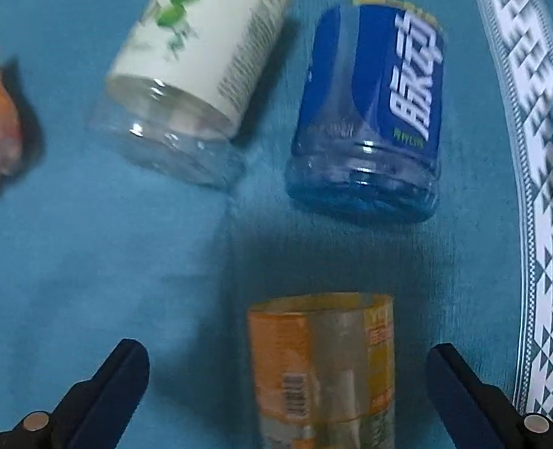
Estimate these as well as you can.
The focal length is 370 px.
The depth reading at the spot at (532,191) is 18.8 centimeters.
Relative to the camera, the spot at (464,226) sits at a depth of 18.5 centimeters.
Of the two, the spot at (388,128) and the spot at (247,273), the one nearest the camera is the spot at (388,128).
